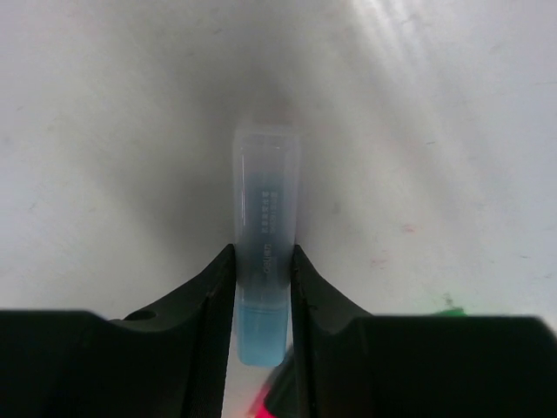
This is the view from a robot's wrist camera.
Please check if the light-blue marker @ (266, 187)'s width goes beyond 1 centimetre. Yes or no?
Yes.
How far from the camera would you say the light-blue marker @ (266, 187) is, in cm? Roughly is fine. Digits only.
12
